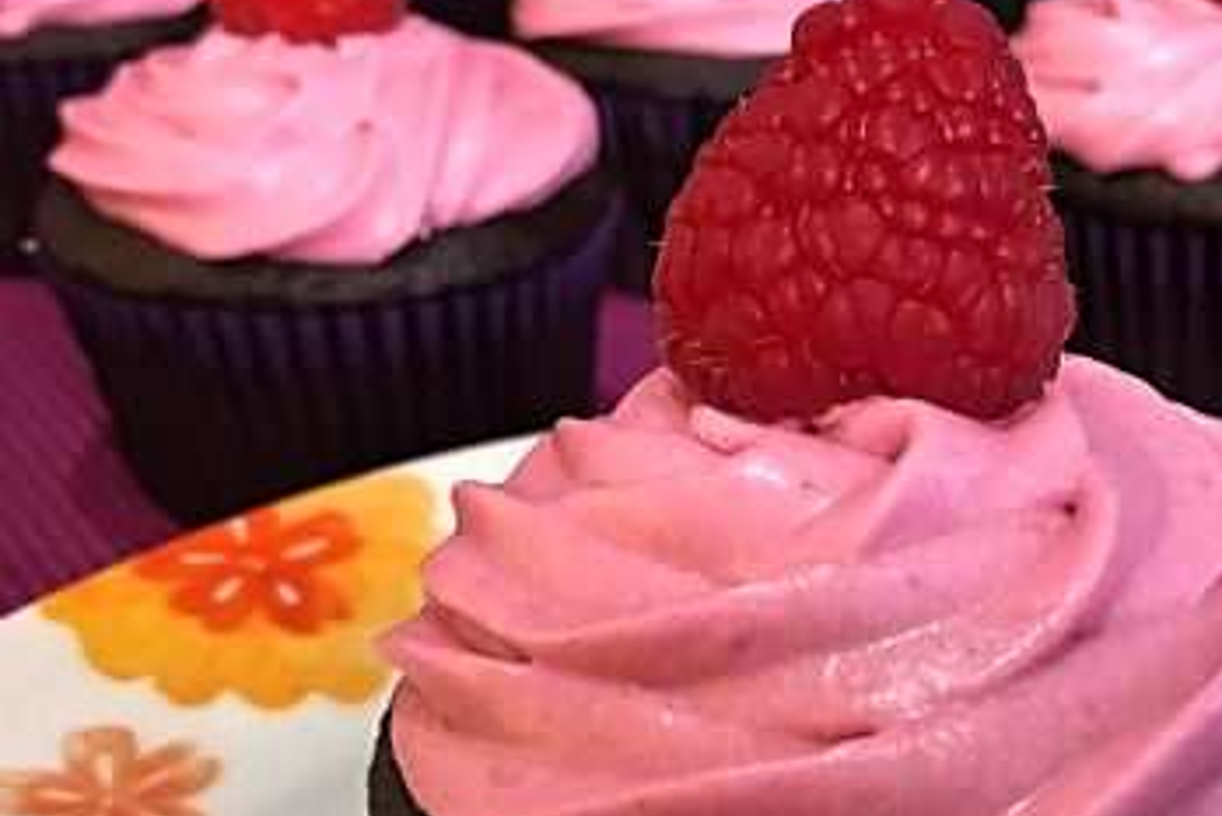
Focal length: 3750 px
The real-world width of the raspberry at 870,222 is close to 26 mm.
